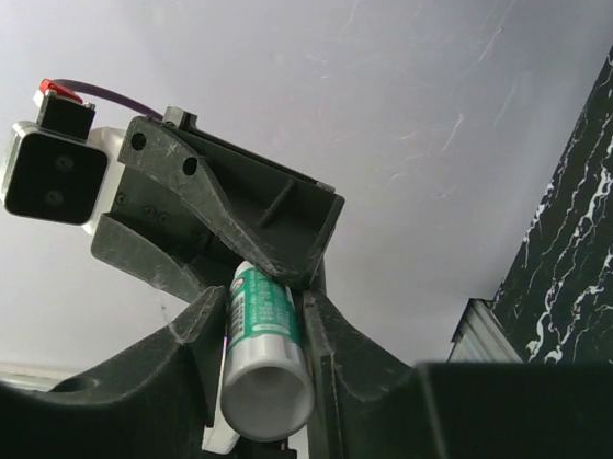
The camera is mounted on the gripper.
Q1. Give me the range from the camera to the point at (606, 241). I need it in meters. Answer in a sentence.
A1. In camera coordinates, the point at (606, 241) has a depth of 0.571 meters.

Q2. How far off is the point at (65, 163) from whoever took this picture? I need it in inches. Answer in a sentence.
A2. The point at (65, 163) appears at a camera distance of 8.7 inches.

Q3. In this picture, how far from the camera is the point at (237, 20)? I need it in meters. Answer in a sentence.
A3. Measured from the camera, the point at (237, 20) is 0.615 meters away.

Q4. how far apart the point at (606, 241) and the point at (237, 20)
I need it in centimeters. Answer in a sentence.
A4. The distance separating the point at (606, 241) and the point at (237, 20) is roughly 52.9 centimeters.

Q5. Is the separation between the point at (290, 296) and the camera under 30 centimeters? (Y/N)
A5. Y

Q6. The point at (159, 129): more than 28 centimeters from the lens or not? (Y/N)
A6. N

